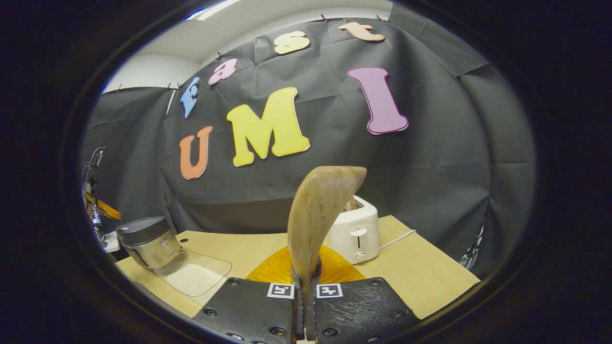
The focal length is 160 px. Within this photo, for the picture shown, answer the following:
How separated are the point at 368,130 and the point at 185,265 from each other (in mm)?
831

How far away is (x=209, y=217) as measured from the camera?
718 mm

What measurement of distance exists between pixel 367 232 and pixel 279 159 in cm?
41.5

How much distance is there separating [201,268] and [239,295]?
0.487 m

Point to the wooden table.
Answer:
[431,277]

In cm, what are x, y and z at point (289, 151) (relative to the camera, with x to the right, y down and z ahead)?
(-5.0, -14.3, 55.3)

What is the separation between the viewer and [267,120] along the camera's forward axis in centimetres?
56.2

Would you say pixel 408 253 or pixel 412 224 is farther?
pixel 412 224

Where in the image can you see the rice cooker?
(148, 241)

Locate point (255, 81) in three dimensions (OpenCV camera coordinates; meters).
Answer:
(-0.229, -0.555, 0.558)

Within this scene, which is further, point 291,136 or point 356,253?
point 291,136

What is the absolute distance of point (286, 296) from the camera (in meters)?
0.060

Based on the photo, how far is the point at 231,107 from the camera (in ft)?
2.008

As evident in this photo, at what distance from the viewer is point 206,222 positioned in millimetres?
734

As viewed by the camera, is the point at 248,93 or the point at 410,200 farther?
the point at 248,93

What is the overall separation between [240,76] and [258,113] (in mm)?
336

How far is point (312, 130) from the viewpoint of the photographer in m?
0.516

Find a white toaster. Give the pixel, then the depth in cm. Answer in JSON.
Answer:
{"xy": [356, 231], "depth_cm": 30.2}

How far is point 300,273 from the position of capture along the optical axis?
8.8 centimetres

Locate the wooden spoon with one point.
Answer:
[320,209]

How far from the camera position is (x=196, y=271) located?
334mm
